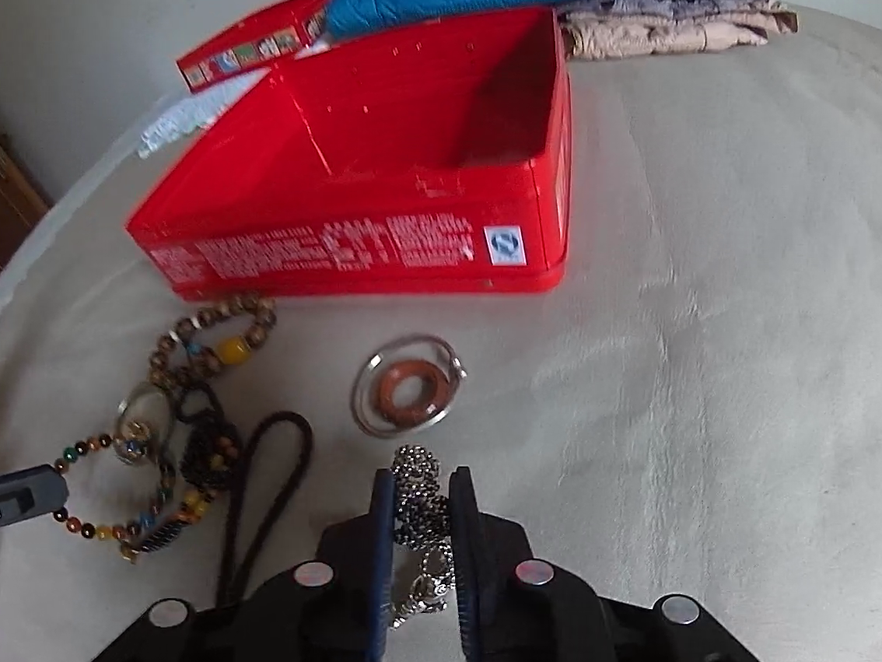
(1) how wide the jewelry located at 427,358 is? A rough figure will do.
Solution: 2 inches
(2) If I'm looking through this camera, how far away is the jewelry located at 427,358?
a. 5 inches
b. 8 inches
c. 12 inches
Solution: b
